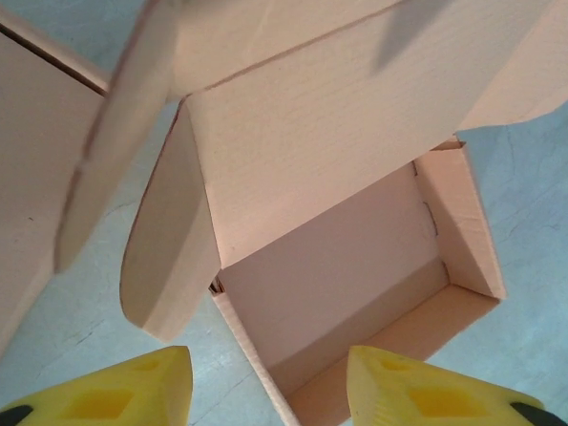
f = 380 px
<question>Would you say the box at (33, 95) is left or right of the gripper?
Options: left | right</question>
<answer>left</answer>
<question>what depth is the box at (33, 95) at
Options: 1.3 in | 4.8 in | 2.0 in | 3.1 in</question>
<answer>4.8 in</answer>
